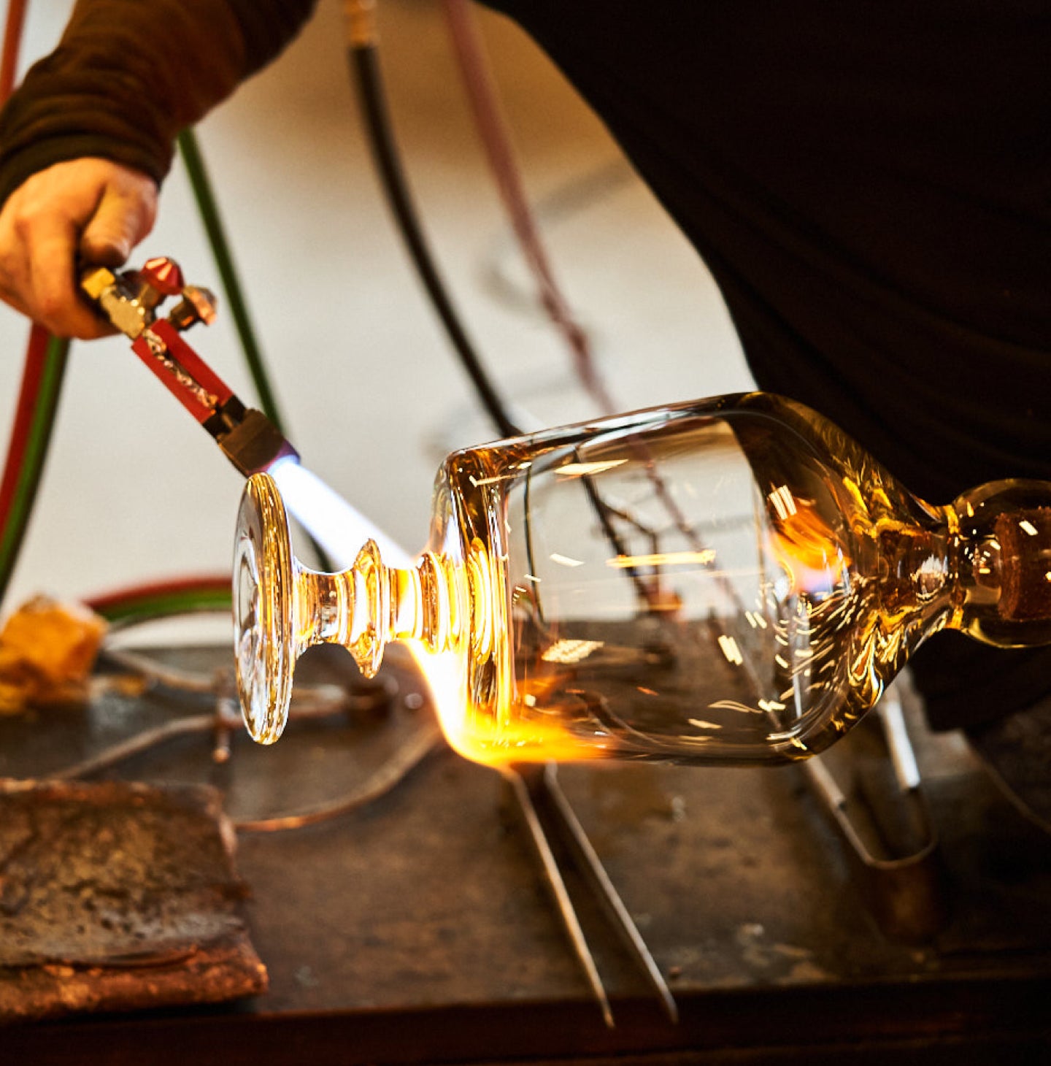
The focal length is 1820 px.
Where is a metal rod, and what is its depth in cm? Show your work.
Pixel: (559, 889)
Opposite edges: (509, 767), (612, 1028)
Apparent size = √((612 - 509)² + (1028 - 767)²) = 281 px
Actual size ≈ 17.8 cm
Depth = focal length × actual size / apparent size = 1820 × 17.8 / 281 = 115.3 cm
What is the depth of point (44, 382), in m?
1.323
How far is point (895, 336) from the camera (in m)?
1.035
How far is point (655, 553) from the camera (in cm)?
86.8
